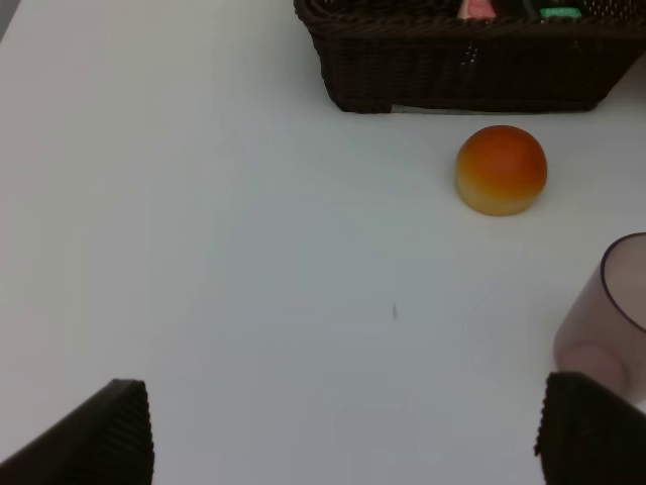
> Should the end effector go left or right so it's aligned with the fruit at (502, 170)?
right
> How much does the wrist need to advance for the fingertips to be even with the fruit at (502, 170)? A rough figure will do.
32 cm
